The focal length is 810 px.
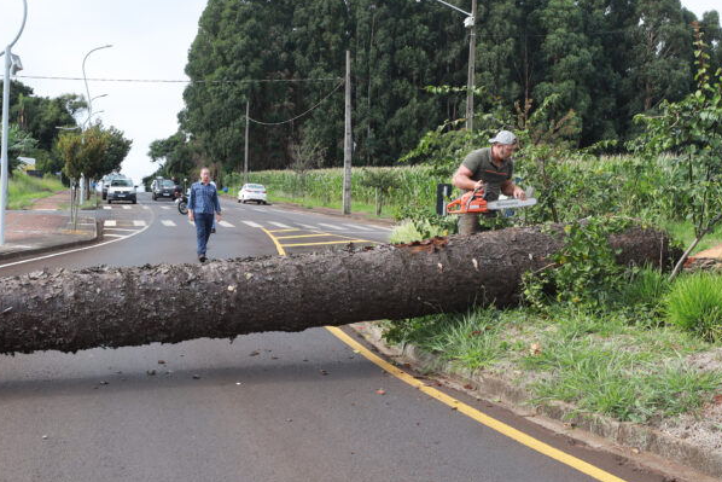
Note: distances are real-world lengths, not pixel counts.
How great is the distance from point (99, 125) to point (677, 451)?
1261 inches

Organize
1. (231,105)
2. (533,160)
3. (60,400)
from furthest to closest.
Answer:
1. (231,105)
2. (533,160)
3. (60,400)

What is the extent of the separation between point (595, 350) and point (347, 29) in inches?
2351

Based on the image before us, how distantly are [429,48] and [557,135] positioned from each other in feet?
171

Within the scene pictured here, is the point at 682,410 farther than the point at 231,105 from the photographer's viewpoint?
No

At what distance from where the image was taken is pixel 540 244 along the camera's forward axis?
22.5ft

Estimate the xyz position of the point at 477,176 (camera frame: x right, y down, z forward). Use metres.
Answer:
(1.11, -0.61, 7.65)

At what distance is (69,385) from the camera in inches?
234

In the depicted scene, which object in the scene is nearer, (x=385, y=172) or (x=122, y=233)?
(x=122, y=233)

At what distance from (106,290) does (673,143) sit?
4768mm

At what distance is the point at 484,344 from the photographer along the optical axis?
6132 millimetres

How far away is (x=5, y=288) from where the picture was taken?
570 cm

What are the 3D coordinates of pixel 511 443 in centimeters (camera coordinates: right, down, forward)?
(84, 113, 455)

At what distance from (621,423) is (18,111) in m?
84.2

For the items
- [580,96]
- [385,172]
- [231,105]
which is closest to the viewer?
[385,172]

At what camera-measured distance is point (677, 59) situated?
187ft

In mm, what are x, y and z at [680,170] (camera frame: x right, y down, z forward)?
(2797, -615, 7008)

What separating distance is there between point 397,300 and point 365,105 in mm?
51756

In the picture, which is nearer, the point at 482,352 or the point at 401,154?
the point at 482,352

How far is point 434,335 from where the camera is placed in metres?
6.74

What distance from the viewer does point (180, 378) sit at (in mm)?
6163

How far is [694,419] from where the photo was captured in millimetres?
4364

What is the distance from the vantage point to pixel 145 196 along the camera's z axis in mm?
71610
